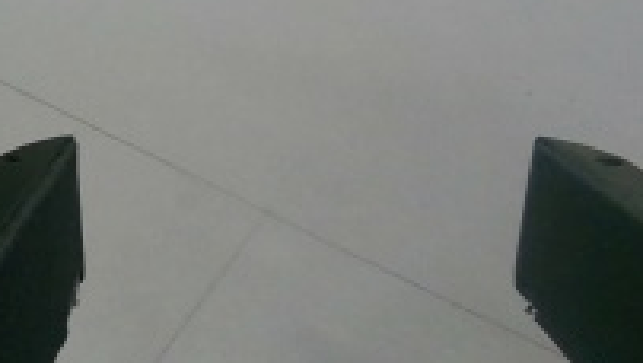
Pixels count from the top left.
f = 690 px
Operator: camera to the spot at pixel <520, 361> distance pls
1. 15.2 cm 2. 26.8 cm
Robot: 1
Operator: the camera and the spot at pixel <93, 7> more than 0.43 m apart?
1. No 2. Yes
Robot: 1
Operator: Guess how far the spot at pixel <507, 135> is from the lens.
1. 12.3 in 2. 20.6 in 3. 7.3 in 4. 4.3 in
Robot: 3
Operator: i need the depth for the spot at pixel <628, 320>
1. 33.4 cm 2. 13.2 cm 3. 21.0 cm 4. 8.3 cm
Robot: 4
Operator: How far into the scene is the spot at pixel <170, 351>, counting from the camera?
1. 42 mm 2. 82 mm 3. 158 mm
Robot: 3
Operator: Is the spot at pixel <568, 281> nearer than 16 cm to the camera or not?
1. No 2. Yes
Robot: 2
